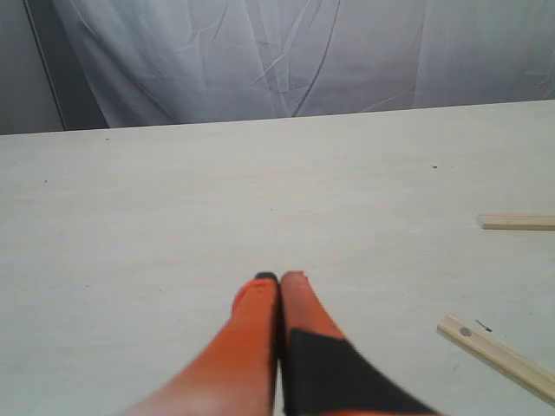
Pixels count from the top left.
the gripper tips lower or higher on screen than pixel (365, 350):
Higher.
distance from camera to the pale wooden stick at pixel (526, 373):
29.6 cm.
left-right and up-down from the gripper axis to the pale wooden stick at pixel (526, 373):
Right 17.1 cm, then down 15.1 cm.
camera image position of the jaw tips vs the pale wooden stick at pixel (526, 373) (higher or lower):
Higher.
